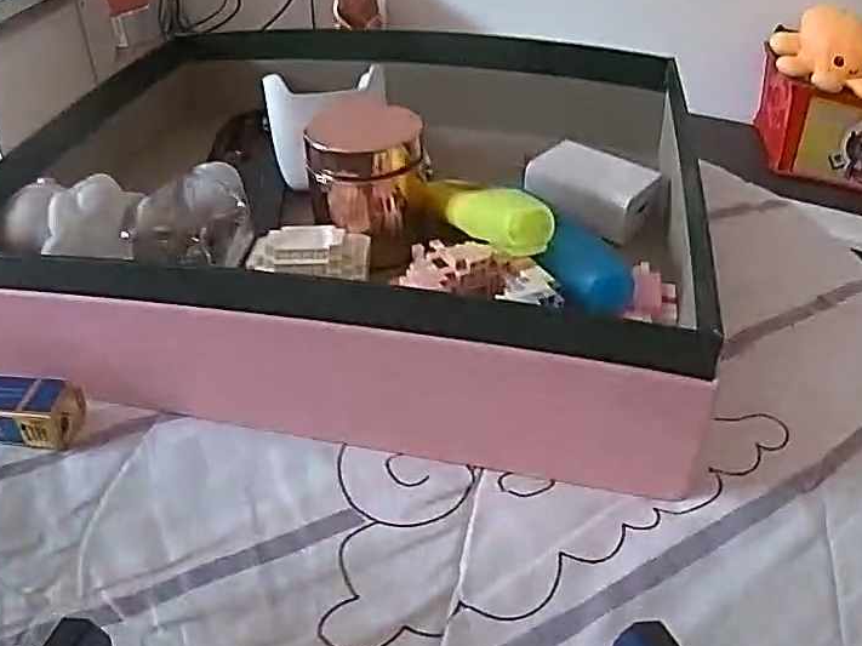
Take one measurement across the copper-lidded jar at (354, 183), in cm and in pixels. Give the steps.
Actual size ≈ 4.5 cm
Opposite edges: (310, 188), (428, 176)
Apparent size = √((428 - 310)² + (188 - 176)²) = 119 px
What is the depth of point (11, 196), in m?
0.28
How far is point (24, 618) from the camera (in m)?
0.19
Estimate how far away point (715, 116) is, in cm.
111.7
